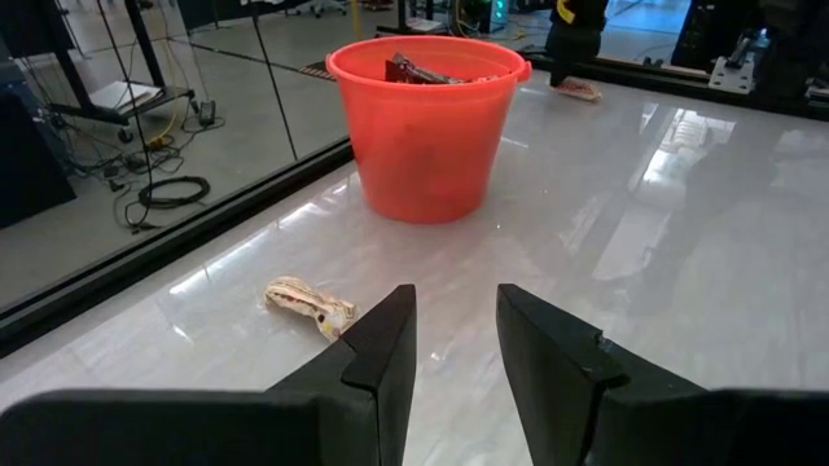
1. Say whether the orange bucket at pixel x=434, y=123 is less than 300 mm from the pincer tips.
yep
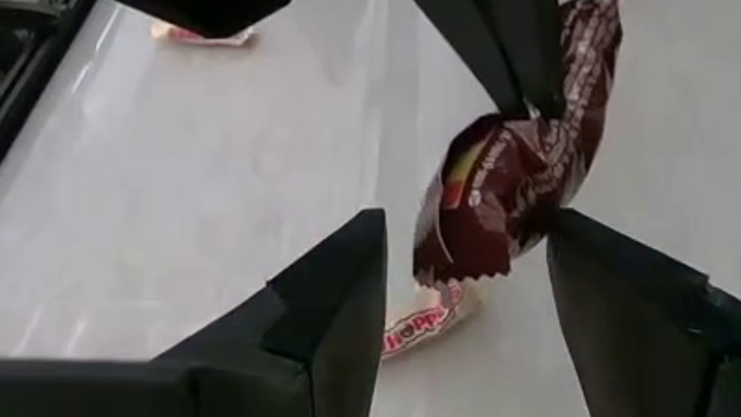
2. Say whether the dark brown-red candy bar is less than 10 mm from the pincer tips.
nope
